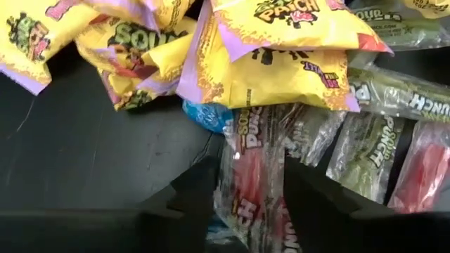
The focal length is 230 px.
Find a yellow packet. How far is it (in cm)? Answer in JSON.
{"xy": [274, 76], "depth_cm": 8.8}
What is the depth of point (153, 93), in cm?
10.7
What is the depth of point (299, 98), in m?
0.087
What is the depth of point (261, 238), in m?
0.099
